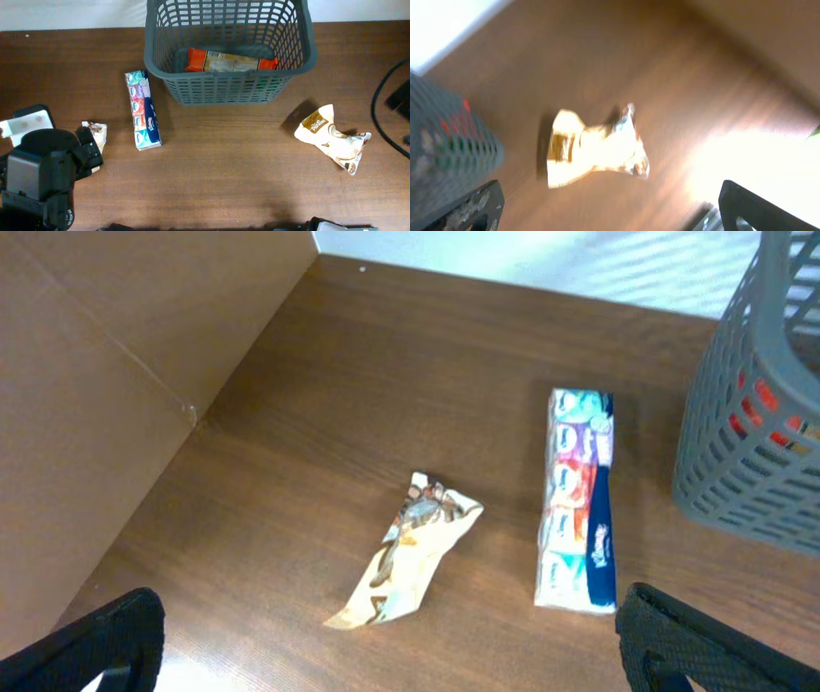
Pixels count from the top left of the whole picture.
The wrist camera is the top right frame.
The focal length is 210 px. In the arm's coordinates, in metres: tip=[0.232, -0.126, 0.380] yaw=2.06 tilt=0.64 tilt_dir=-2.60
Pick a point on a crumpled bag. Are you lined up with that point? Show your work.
Crumpled bag: pixel (595, 149)
Where the gripper would land if it went straight down: (620, 166)
Gap right in the picture ≈ -0.053 m
Gap up in the picture ≈ 0.037 m
Picture right, in the arm's axes = (cos(yaw), sin(yaw)) = (cos(2.06), sin(2.06)) = (-0.470, 0.883)
Picture up, in the arm's axes = (-sin(yaw), cos(yaw)) = (-0.883, -0.470)
Move = gap right · picture right + gap up · picture up = -0.053 · (-0.470, 0.883) + 0.037 · (-0.883, -0.470) = (-0.008, -0.064) m
New position = tip + move = (0.232, -0.126) + (-0.008, -0.064) = (0.224, -0.190) m
Distance to move = √((-0.008)² + (-0.064)²) = 0.064 m
Lined up (within 0.02 m)? 0.064 ≥ 0.02, so no
